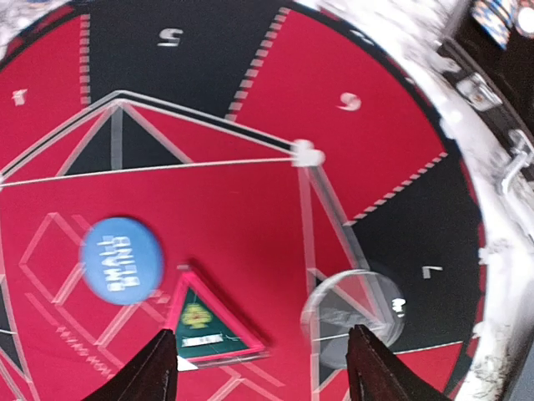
How far to the side of the end effector does the blue button disc at column 121, row 252 lie? [mm] Left 77mm.
How far does the TCP still need to travel forward to reach the level of the triangular marker at column 212, row 336? [mm] 35mm.
how far do I still have to push forward to be even with the blue button disc at column 121, row 252
[mm] 55mm.
How far is the triangular marker at column 212, row 336 laterally from where the fingertips are? [mm] Left 27mm.
